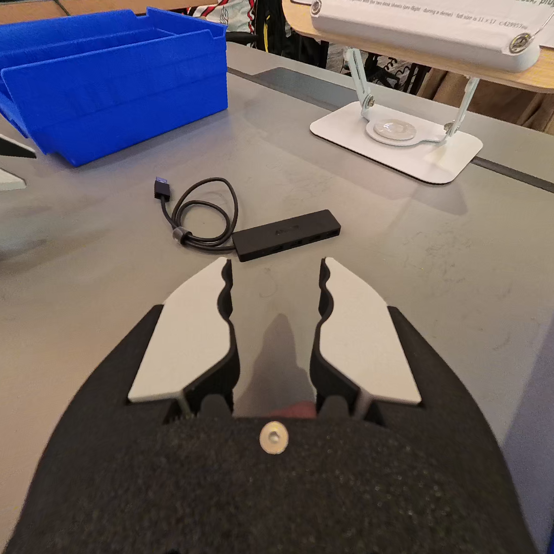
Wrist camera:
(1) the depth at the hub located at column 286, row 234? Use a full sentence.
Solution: The photo places the hub located at column 286, row 234 at a depth of 229 mm.
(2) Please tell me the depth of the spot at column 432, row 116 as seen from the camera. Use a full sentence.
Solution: The distance from the camera to the spot at column 432, row 116 is 408 mm.
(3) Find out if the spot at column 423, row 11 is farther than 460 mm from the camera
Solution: Nope.
